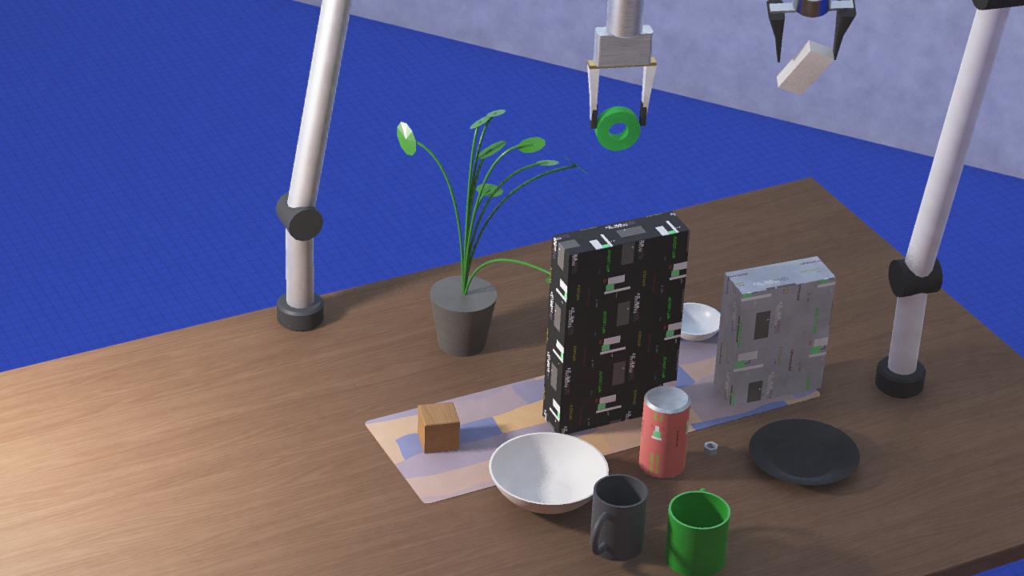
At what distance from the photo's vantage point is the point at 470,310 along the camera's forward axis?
374.7cm

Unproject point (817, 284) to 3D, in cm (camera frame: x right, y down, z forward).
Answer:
(44.6, -0.5, 365.6)

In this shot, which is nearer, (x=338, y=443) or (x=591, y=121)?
(x=338, y=443)

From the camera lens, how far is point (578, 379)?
360.0 centimetres

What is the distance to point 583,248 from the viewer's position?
348.8 cm

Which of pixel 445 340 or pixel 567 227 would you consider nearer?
pixel 445 340

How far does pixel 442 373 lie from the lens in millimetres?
3768

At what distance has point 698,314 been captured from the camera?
3.904m

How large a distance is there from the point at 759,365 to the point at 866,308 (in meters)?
0.338

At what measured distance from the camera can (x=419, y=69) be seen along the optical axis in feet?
21.214

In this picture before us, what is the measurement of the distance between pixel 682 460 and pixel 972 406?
488mm

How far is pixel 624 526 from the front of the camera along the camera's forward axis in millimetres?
3377

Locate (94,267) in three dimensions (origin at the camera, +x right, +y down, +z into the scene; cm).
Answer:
(-93.7, -4.6, 561.5)

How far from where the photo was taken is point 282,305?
12.610 ft

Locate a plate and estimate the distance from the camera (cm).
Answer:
(804, 452), 362.8 cm

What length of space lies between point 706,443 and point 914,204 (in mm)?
2493

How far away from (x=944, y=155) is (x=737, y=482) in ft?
1.797
